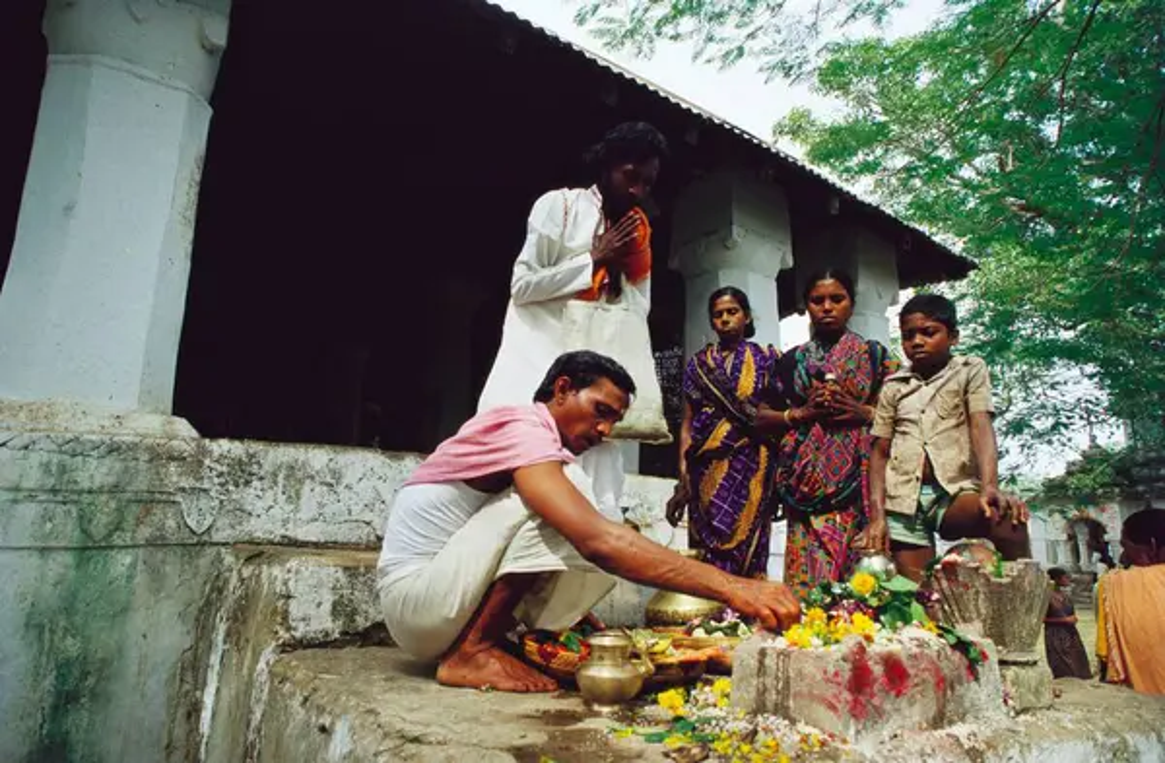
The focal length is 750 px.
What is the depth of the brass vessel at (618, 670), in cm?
197.9
